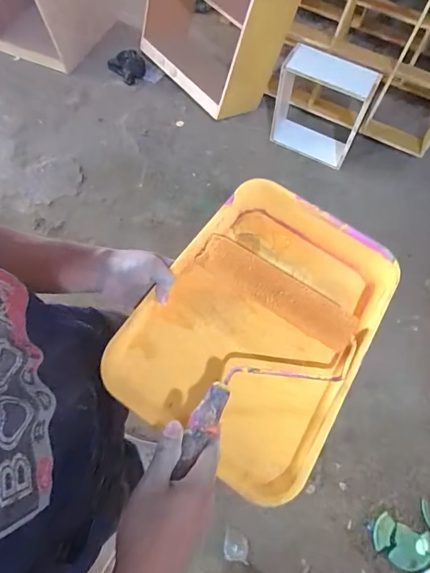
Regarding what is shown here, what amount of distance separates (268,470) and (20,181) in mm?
1881

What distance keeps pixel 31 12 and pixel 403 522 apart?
2.907m

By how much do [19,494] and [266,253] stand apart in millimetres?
441

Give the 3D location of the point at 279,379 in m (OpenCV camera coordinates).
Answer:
(0.088, 0.122, 0.525)

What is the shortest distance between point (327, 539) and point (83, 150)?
6.472ft

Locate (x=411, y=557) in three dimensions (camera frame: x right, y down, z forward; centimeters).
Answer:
(63.6, 85.9, 130.3)

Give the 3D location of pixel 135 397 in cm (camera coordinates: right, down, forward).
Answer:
(-9.7, 13.4, 50.1)

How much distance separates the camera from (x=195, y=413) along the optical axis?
45.4 cm

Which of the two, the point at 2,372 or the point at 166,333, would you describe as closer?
the point at 2,372

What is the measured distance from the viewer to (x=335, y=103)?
1.935 meters

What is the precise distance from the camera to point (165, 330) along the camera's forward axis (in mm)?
546

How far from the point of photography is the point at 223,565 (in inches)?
52.96

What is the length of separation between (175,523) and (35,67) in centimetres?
258.5

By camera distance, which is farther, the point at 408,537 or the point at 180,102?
the point at 180,102

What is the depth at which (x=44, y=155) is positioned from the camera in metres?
1.950

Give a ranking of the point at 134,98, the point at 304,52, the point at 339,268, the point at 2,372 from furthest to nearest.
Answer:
the point at 134,98, the point at 304,52, the point at 339,268, the point at 2,372

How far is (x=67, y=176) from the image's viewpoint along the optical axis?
1871 mm

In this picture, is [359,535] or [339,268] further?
[359,535]

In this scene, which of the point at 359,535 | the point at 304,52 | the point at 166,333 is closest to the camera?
the point at 166,333

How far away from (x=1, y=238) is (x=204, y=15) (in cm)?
245.6

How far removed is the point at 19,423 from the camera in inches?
13.20

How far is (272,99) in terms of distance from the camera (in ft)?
6.105

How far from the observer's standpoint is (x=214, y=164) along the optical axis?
189.2 centimetres
